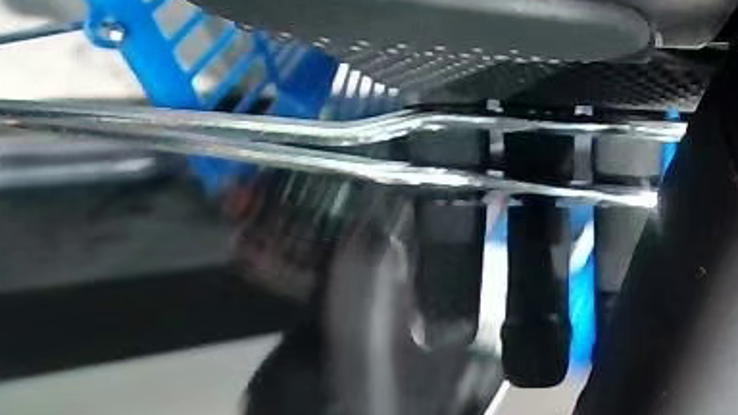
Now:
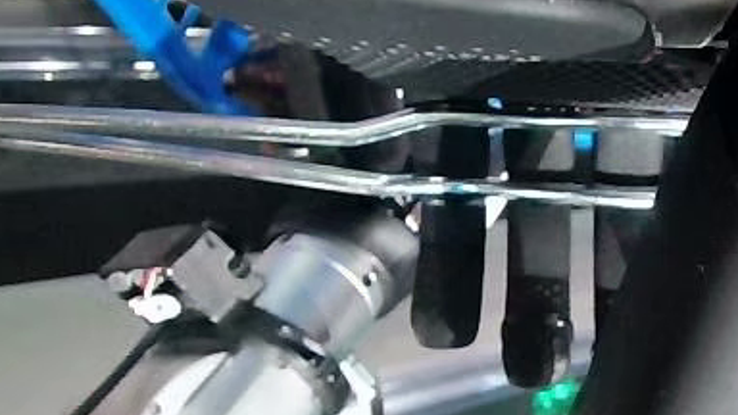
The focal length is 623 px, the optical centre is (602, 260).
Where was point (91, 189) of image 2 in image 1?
[197, 271]
